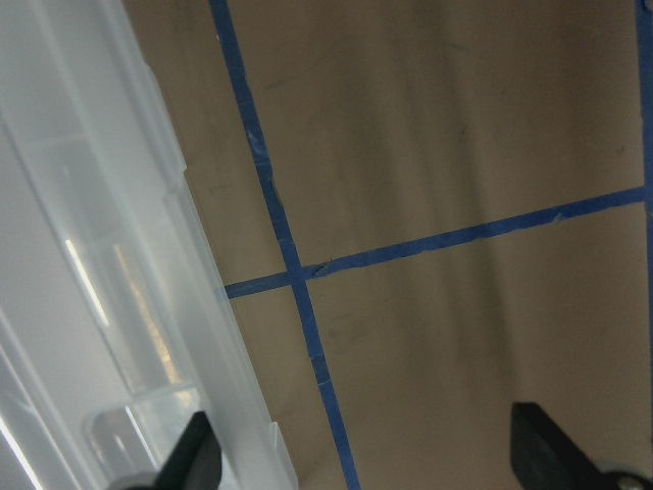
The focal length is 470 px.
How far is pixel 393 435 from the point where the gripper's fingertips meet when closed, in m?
0.221

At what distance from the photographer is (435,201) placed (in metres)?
0.305

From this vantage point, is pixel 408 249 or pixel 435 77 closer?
pixel 435 77

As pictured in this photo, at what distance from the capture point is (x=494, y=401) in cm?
35.3

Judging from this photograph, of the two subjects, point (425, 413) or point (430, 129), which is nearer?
point (430, 129)

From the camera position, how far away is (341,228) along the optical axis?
1.013 feet

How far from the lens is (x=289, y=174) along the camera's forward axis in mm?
297

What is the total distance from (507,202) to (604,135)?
2.78 inches

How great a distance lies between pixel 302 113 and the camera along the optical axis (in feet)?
0.938

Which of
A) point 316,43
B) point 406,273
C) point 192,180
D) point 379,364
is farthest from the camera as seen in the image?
point 379,364

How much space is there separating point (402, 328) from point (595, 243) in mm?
140

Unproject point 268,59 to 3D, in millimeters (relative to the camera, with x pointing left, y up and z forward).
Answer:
(35, 108, 276)

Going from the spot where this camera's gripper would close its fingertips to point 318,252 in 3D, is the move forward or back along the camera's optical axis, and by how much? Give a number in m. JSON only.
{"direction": "forward", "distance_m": 0.153}

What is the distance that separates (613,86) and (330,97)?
172 millimetres

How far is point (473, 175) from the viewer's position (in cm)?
30.0

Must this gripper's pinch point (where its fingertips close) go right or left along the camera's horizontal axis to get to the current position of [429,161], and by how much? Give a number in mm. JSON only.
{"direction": "right", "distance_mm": 51}

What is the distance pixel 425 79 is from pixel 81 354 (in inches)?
10.66

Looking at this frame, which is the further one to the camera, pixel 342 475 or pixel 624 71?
pixel 342 475

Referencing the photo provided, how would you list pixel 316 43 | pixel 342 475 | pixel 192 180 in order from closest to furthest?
pixel 316 43 < pixel 192 180 < pixel 342 475

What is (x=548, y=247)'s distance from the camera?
316mm

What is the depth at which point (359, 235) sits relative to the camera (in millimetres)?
310

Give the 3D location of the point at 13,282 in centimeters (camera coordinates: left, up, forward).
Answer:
(18.5, -2.2, 27.8)

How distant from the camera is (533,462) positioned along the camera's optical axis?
0.423 ft

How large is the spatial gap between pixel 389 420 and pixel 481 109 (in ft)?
0.749

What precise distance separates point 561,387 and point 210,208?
0.929 ft

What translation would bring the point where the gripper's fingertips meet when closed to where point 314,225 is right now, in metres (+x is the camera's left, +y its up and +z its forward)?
(0.021, 0.071, 0.148)

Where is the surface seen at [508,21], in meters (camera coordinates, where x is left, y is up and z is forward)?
(-0.104, 0.129, 0.273)
